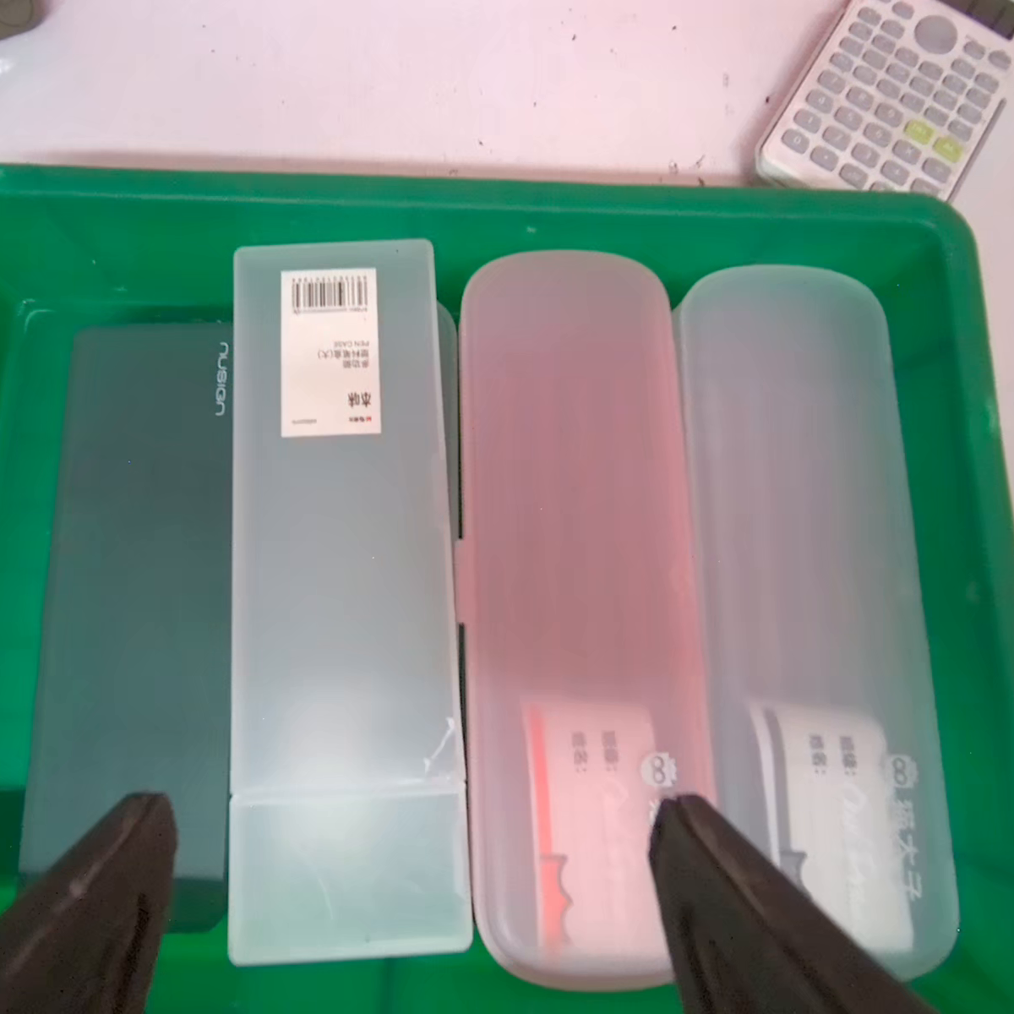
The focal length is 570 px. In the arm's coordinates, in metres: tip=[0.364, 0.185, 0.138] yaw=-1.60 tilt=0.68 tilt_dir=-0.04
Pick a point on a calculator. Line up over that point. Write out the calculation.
Calculator: at (894, 107)
Going straight down, the gripper lands at: (433, 742)
Gap right in the picture ≈ 0.210 m
Gap up in the picture ≈ 0.253 m
Picture right, in the arm's axes = (cos(yaw), sin(yaw)) = (cos(-1.60), sin(-1.60)) = (-0.029, -1.000)
Picture up, in the arm's axes = (-sin(yaw), cos(yaw)) = (1.000, -0.029)
Move = gap right × picture right + gap up × picture up = 0.210 × (-0.029, -1.000) + 0.253 × (1.000, -0.029) = (0.247, -0.217) m
New position = tip + move = (0.364, 0.185) + (0.247, -0.217) = (0.611, -0.032) m
Length of the move = √(0.247² + (-0.217)²) = 0.329 m
Lined up before moving (within 0.02 m)? 0.329 ≥ 0.02, so no
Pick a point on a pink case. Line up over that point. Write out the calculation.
Pink case: at (579, 603)
Going straight down, the gripper lands at: (433, 742)
Gap right in the picture ≈ 0.047 m
Gap up in the picture ≈ 0.040 m
Picture right, in the arm's axes = (cos(yaw), sin(yaw)) = (cos(-1.60), sin(-1.60)) = (-0.029, -1.000)
Picture up, in the arm's axes = (-sin(yaw), cos(yaw)) = (1.000, -0.029)
Move = gap right × picture right + gap up × picture up = 0.047 × (-0.029, -1.000) + 0.040 × (1.000, -0.029) = (0.039, -0.048) m
New position = tip + move = (0.364, 0.185) + (0.039, -0.048) = (0.403, 0.137) m
Length of the move = √(0.039² + (-0.048)²) = 0.062 m
Lined up before moving (within 0.02 m)? 0.062 ≥ 0.02, so no
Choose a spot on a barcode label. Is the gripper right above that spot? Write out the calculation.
Barcode label: at (330, 314)
Going straight down, the gripper lands at: (433, 742)
Gap right in the picture ≈ -0.038 m
Gap up in the picture ≈ 0.134 m
Picture right, in the arm's axes = (cos(yaw), sin(yaw)) = (cos(-1.60), sin(-1.60)) = (-0.029, -1.000)
Picture up, in the arm's axes = (-sin(yaw), cos(yaw)) = (1.000, -0.029)
Move = gap right × picture right + gap up × picture up = -0.038 × (-0.029, -1.000) + 0.134 × (1.000, -0.029) = (0.135, 0.034) m
New position = tip + move = (0.364, 0.185) + (0.135, 0.034) = (0.499, 0.219) m
Length of the move = √(0.135² + 0.034²) = 0.139 m
Lined up (within 0.02 m)? 0.139 ≥ 0.02, so no
